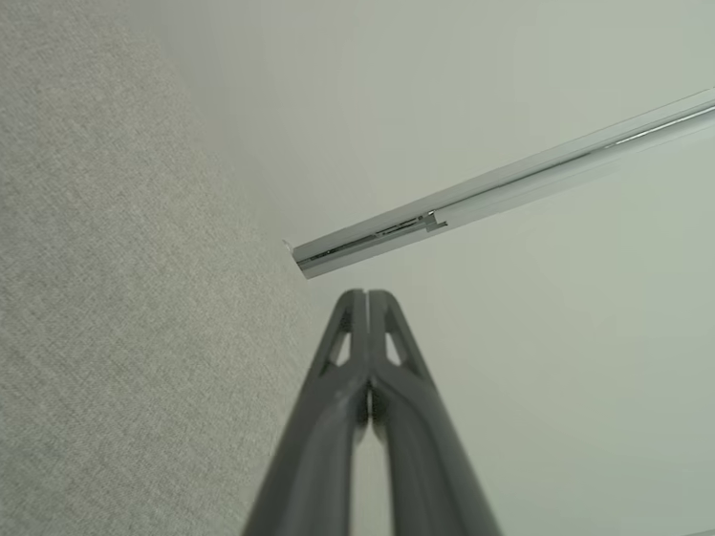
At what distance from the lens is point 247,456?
271 millimetres

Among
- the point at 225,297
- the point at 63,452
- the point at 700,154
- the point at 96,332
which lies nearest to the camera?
the point at 63,452

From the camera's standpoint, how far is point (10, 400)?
0.164 metres

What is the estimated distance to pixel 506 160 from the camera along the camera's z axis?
28.46 inches

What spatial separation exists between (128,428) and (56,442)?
0.106ft

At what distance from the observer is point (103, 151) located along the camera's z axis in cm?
25.4

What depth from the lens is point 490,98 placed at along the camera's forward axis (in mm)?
680

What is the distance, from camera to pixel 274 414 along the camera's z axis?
31.4 centimetres

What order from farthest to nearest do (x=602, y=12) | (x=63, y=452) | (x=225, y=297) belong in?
(x=602, y=12) > (x=225, y=297) > (x=63, y=452)

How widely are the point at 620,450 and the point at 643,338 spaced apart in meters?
0.318

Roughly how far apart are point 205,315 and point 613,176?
0.680 m

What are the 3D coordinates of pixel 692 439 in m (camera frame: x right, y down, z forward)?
(0.740, 0.379, 0.987)

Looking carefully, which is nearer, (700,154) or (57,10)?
(57,10)

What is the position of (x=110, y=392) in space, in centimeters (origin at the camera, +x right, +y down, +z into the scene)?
(-10.4, 5.3, 20.2)

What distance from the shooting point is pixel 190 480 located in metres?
0.226

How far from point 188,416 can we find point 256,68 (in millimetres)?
569

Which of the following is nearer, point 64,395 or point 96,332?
point 64,395

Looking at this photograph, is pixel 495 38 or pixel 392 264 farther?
pixel 392 264

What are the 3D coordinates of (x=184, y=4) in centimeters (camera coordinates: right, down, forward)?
(-23.2, -35.7, 63.9)

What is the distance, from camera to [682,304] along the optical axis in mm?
821

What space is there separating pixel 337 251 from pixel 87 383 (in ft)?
2.130

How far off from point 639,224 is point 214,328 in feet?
2.402

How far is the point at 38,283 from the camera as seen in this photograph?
190 mm
